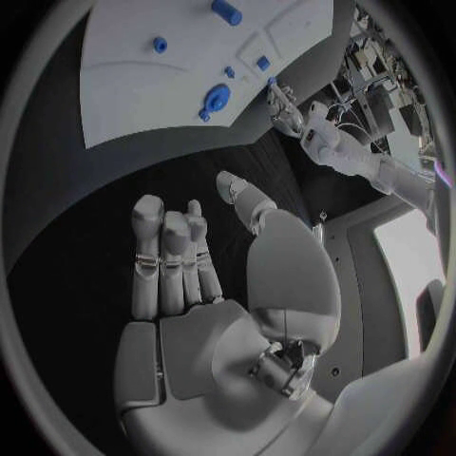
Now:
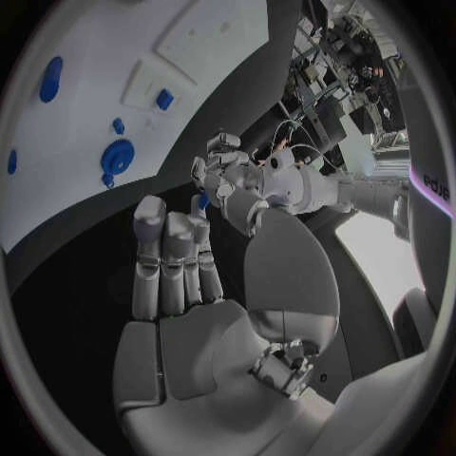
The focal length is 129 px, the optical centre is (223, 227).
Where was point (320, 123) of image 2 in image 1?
[370, 110]
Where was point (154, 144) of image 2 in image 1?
[241, 97]
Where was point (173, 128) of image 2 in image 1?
[256, 87]
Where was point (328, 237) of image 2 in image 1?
[366, 235]
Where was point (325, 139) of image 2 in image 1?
[374, 127]
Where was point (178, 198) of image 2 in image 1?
[229, 161]
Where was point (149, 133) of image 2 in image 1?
[242, 86]
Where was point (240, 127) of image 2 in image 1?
[298, 100]
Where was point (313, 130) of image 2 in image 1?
[362, 115]
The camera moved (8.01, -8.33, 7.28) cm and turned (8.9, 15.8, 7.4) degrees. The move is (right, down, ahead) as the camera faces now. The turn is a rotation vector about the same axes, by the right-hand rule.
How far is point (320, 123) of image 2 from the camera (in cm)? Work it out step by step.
In image 1: (370, 110)
Lens distortion: too large to triangulate
Estimated depth ≈ 81.5 cm
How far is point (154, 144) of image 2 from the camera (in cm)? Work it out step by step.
In image 1: (241, 97)
Lens distortion: too large to triangulate
Estimated depth ≈ 22.6 cm
